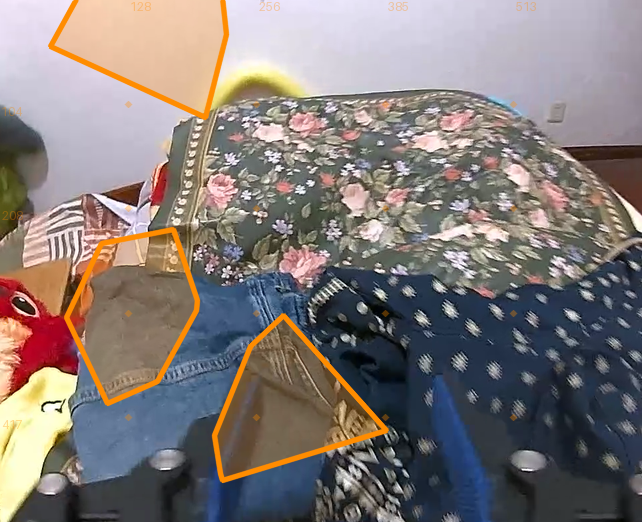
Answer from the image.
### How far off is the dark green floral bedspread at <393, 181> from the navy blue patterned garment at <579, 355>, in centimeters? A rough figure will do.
40 cm

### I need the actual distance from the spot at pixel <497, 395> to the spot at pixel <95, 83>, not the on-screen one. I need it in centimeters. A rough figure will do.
152 cm

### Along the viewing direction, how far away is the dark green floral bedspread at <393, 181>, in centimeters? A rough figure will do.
60 cm

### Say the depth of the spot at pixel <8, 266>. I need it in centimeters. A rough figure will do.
78 cm

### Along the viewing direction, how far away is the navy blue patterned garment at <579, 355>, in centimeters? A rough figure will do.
26 cm

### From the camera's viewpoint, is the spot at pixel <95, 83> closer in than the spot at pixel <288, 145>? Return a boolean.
false

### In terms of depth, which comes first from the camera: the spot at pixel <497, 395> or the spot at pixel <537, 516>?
the spot at pixel <537, 516>

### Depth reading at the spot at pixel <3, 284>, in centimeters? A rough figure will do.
46 cm

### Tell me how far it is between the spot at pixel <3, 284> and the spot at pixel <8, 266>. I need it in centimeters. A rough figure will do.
44 cm

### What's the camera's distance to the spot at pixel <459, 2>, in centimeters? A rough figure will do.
120 cm

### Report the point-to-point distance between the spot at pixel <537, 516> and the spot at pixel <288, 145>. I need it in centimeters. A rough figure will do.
60 cm

